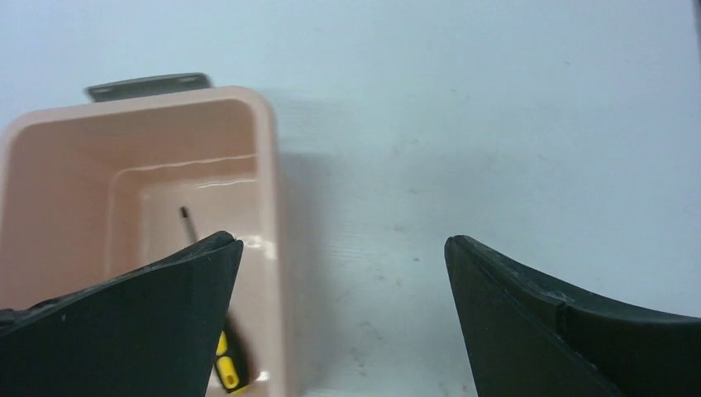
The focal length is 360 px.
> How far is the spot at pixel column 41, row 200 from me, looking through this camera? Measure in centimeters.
The spot at pixel column 41, row 200 sits about 28.6 centimeters away.
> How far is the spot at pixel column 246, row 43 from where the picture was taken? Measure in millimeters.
I'd estimate 445 millimeters.
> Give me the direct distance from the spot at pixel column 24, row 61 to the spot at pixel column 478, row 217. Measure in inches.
Roughly 23.4 inches in a straight line.
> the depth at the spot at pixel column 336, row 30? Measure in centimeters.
It's about 44.2 centimeters away.
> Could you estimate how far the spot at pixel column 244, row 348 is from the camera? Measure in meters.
0.355 meters or so.
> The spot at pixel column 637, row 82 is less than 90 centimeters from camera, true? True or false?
True
